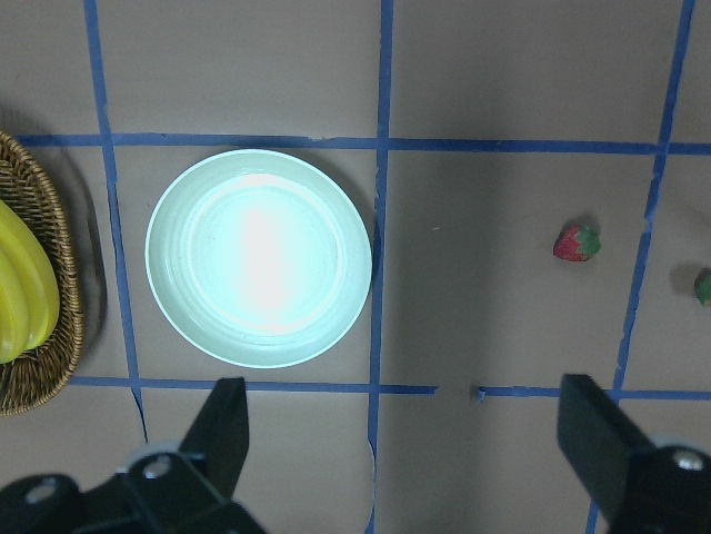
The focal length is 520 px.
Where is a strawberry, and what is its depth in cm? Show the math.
Location: (579, 241)
Endpoints: (577, 225), (577, 260)
Size in pixels = 260 - 225 = 35 px
Actual size ≈ 3.0 cm
Depth = focal length × actual size / size in pixels = 520 × 3.0 / 35 = 44.6 cm
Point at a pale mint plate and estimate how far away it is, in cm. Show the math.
Location: (260, 264)
Endpoints: (177, 178), (338, 339)
Size in pixels = √((338 - 177)² + (339 - 178)²) = 228 px
Actual size ≈ 19.7 cm
Depth = focal length × actual size / size in pixels = 520 × 19.7 / 228 = 44.9 cm
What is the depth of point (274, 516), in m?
0.56
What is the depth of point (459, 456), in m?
0.54
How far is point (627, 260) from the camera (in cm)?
47.2
